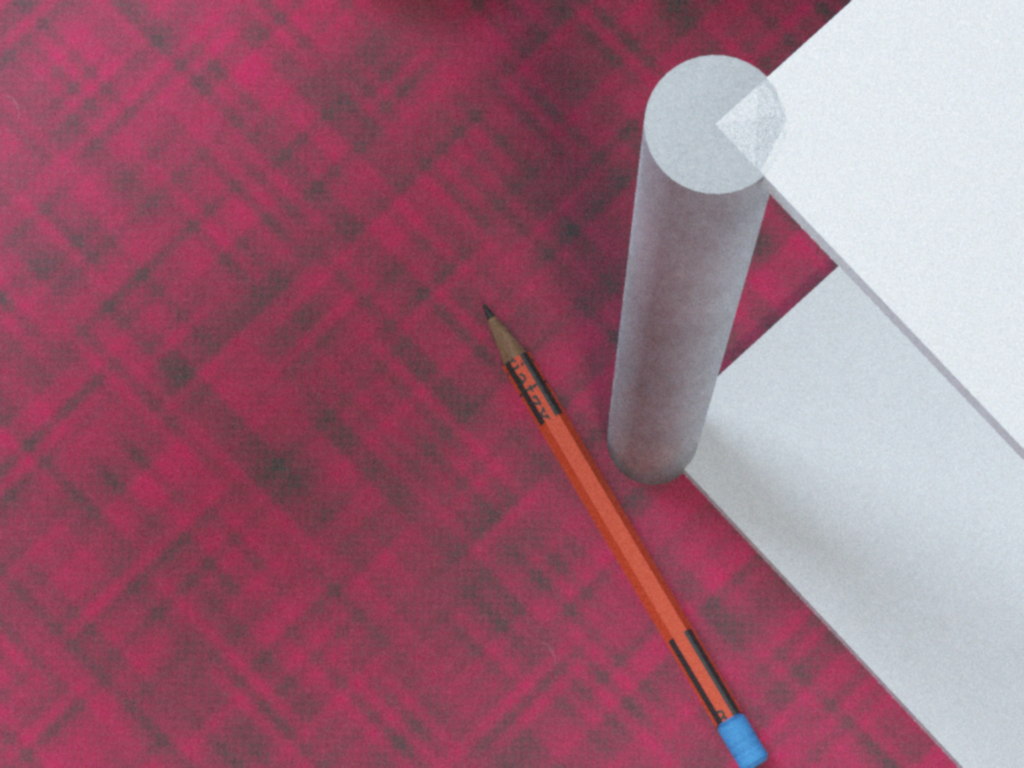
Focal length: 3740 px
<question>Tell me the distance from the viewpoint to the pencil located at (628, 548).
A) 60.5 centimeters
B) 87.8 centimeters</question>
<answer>B)</answer>
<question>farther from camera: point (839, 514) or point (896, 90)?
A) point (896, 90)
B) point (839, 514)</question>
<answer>B)</answer>
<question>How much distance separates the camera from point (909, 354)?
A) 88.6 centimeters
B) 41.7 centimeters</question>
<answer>A)</answer>
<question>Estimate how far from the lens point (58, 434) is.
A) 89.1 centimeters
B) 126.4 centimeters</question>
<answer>A)</answer>
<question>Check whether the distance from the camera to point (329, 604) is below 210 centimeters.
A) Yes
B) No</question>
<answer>A)</answer>
